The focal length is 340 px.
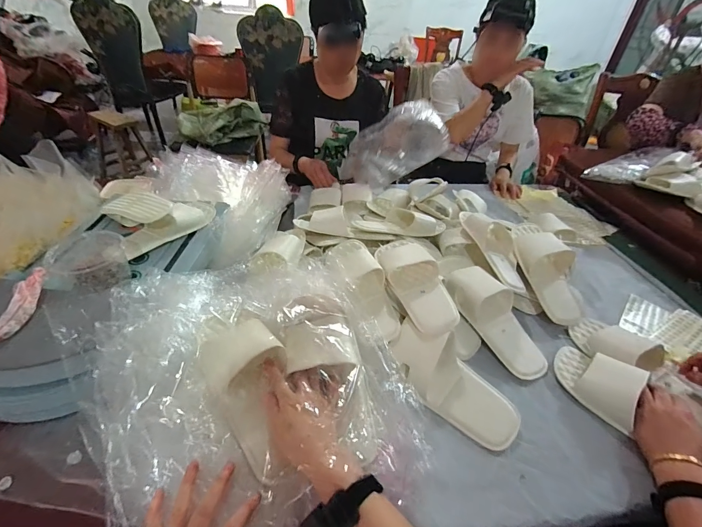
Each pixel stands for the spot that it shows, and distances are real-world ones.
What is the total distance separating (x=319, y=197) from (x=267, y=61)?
1605 mm

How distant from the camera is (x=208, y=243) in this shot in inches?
28.46

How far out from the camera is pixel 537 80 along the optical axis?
229.6 centimetres

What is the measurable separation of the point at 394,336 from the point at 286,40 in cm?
213.6

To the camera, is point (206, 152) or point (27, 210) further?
point (206, 152)

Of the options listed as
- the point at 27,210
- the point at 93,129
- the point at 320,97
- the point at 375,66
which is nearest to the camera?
the point at 27,210

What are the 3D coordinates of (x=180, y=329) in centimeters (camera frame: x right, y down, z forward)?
(-26.2, 10.0, 51.8)

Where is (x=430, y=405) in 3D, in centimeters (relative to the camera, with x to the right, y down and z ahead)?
(12.4, 22.1, 52.7)

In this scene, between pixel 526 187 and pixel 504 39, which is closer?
pixel 504 39

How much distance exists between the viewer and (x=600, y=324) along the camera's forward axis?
0.655 metres

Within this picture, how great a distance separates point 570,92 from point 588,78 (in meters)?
0.126

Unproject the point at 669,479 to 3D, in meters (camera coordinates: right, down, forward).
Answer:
(0.410, 0.278, 0.434)

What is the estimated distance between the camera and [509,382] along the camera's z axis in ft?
1.864

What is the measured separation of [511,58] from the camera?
39.47 inches

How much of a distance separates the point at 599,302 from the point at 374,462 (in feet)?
1.913

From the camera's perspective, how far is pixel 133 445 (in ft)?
1.334

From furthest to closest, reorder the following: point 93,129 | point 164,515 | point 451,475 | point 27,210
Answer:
point 93,129
point 27,210
point 451,475
point 164,515

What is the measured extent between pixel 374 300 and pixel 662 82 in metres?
1.440

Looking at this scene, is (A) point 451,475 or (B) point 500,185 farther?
(B) point 500,185

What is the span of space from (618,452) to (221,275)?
705mm

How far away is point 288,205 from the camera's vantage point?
0.962 metres

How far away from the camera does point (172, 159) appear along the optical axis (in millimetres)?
889

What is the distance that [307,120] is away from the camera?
110.7 cm
